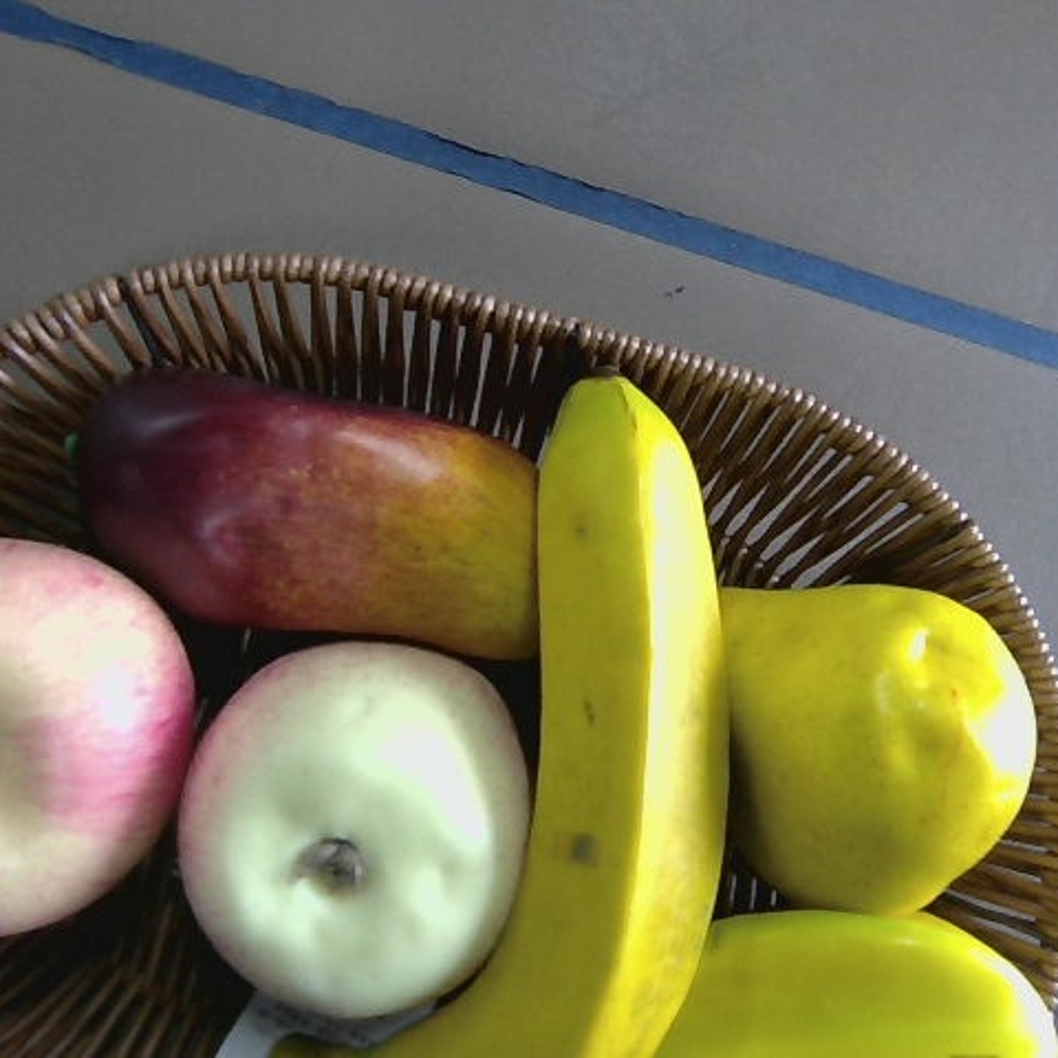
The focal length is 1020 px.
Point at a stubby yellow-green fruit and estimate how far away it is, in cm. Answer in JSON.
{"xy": [882, 699], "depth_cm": 20.3}
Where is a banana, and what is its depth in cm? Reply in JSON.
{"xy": [587, 975], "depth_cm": 19.0}
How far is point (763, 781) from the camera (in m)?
0.213
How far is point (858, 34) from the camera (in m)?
0.300
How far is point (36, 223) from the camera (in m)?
0.284
